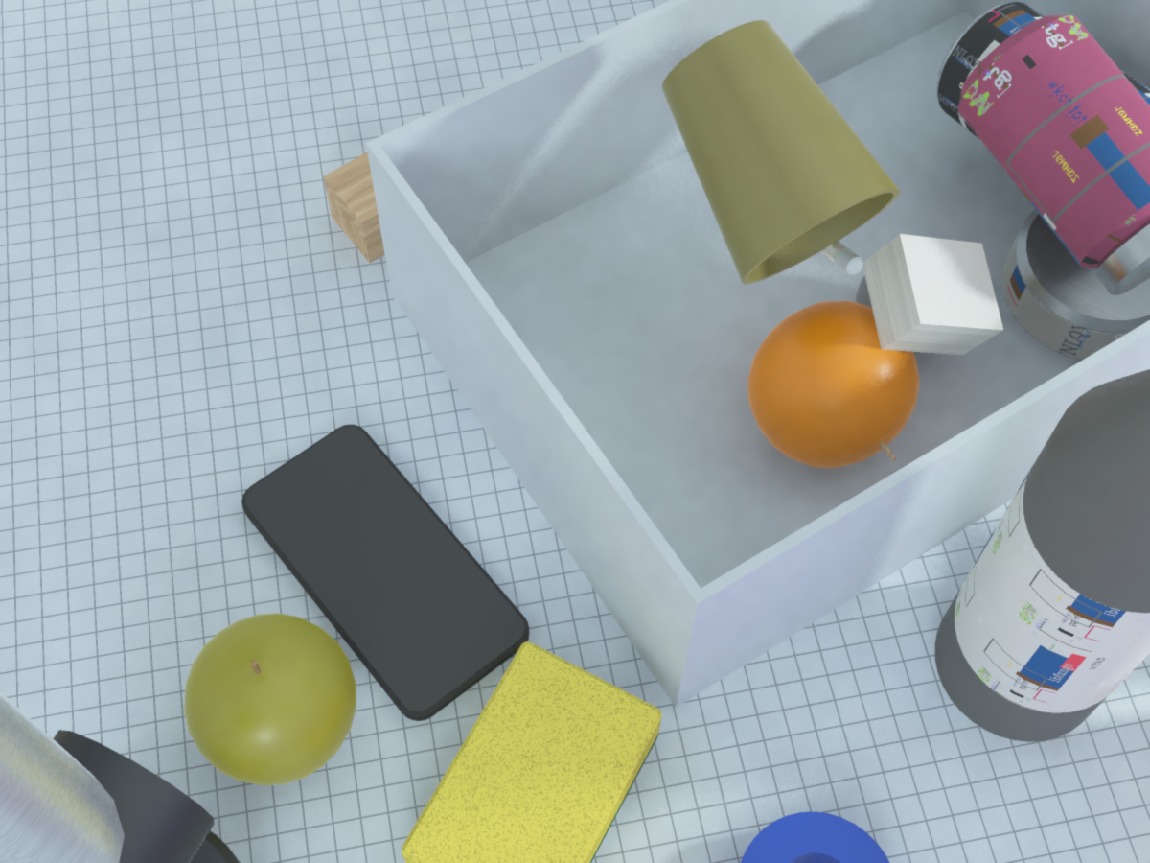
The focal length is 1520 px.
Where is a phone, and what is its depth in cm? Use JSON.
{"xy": [385, 571], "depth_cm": 69.8}
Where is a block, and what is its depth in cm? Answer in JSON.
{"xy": [931, 295], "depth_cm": 66.2}
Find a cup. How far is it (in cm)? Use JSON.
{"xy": [771, 151], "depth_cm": 63.3}
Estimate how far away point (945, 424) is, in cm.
74.5
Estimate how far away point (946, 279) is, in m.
0.670
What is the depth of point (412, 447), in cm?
73.9
